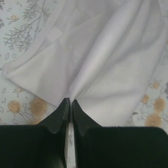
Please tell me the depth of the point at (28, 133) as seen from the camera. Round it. about 3 cm
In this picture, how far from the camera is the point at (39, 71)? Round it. about 22 cm
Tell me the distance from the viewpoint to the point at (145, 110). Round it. about 29 cm
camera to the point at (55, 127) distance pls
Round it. about 7 cm
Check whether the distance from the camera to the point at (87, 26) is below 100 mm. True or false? false
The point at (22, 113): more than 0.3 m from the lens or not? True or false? false
